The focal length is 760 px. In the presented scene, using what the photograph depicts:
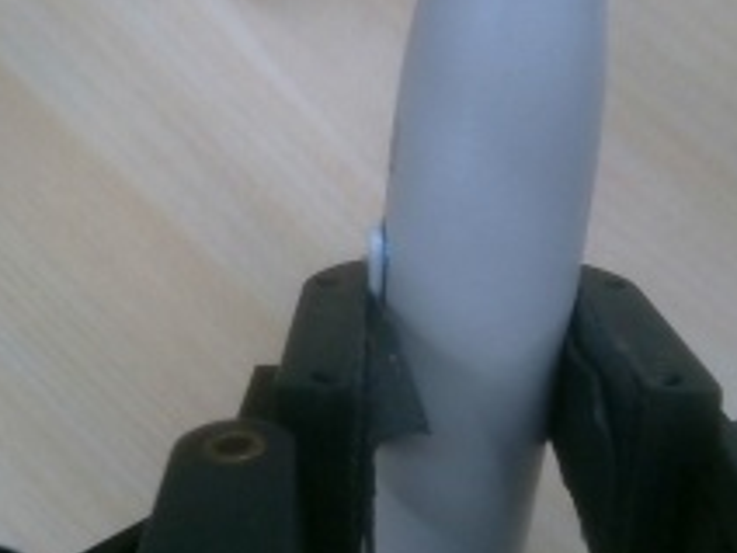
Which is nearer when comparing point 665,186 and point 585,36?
point 585,36

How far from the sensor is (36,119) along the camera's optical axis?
0.653 feet

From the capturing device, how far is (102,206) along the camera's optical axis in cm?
19.4

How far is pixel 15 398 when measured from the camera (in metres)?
0.187

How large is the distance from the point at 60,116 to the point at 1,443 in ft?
0.275

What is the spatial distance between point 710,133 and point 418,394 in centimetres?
14.0

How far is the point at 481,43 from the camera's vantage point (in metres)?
0.075

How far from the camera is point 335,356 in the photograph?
0.249 ft

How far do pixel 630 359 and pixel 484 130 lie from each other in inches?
1.08

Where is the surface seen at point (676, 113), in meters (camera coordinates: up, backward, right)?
(0.042, -0.192, 0.080)

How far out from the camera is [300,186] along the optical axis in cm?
19.3

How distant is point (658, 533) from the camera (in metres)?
0.073

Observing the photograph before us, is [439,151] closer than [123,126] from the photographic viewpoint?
Yes

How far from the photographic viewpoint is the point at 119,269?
0.628ft

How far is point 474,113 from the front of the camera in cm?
7.7

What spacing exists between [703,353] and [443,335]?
0.122 metres

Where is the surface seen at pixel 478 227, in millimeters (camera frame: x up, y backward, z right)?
(5, -80, 12)

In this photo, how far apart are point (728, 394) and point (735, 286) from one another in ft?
0.087

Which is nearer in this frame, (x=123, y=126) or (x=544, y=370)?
(x=544, y=370)

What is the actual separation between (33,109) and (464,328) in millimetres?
160

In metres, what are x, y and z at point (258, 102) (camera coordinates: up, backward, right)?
(0.045, -0.197, -0.028)
